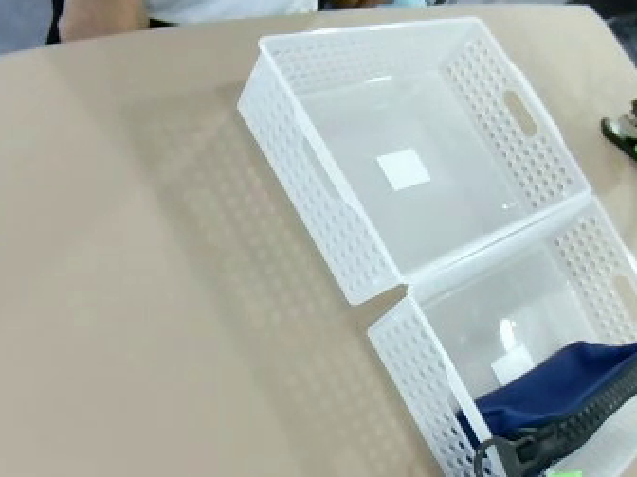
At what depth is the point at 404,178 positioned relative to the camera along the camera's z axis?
62.0 cm

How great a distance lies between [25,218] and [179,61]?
0.657 feet

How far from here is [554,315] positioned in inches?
25.33

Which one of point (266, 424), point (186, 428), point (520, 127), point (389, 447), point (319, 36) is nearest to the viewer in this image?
point (186, 428)

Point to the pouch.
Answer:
(567, 392)

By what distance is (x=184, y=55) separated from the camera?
562 mm

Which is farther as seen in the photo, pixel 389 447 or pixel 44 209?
pixel 389 447

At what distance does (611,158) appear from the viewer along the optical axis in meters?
0.84

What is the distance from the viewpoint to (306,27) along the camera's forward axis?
0.65 m

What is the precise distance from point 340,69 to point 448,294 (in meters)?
0.22

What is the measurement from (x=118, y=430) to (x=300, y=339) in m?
0.15

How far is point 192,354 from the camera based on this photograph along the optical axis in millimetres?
447

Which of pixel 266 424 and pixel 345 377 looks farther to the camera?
pixel 345 377

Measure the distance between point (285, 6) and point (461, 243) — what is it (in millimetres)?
321

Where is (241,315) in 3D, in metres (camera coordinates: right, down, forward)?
(-0.054, 0.054, 0.478)

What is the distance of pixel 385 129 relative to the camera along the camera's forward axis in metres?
0.64

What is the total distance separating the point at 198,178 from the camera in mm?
513

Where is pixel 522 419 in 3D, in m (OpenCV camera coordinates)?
(0.148, 0.127, 0.468)
